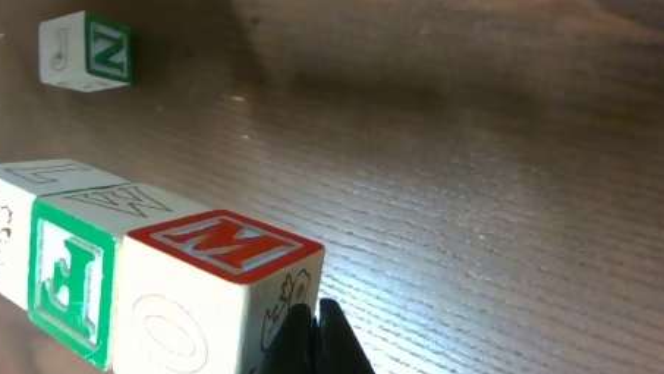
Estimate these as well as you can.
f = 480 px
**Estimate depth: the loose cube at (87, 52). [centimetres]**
20.6cm

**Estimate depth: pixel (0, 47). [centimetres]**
26.6cm

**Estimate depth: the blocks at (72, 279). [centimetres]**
9.8cm

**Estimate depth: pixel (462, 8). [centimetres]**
17.6cm

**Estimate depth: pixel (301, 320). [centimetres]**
8.2cm

